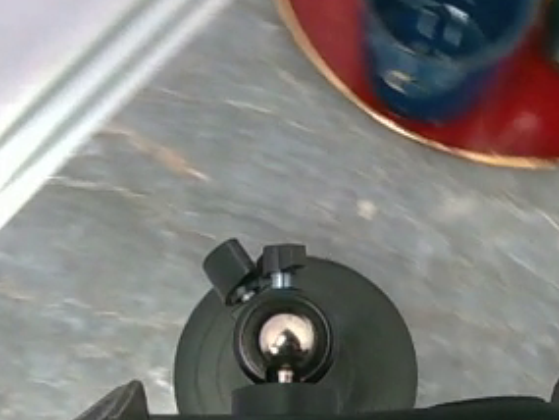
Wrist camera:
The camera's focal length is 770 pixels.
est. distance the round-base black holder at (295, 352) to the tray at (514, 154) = 25.2 cm
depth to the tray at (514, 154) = 44.2 cm
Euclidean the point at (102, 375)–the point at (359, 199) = 17.4 cm
